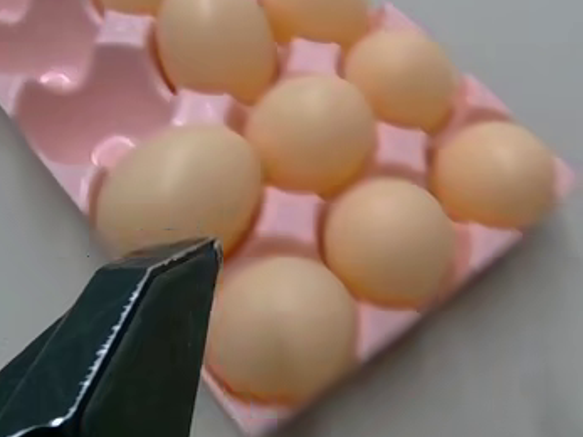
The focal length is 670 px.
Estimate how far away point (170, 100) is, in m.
0.22
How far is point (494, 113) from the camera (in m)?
0.24
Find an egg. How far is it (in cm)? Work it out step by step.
Position in the image: (286, 318)
Opposite edges: (275, 402), (290, 258)
Apparent size = √((290 - 275)² + (402 - 258)²) = 145 px
Actual size ≈ 3.7 cm
Distance from the camera = focal length · actual size / apparent size = 670 · 3.7 / 145 = 17.1 cm
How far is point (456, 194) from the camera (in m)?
0.21
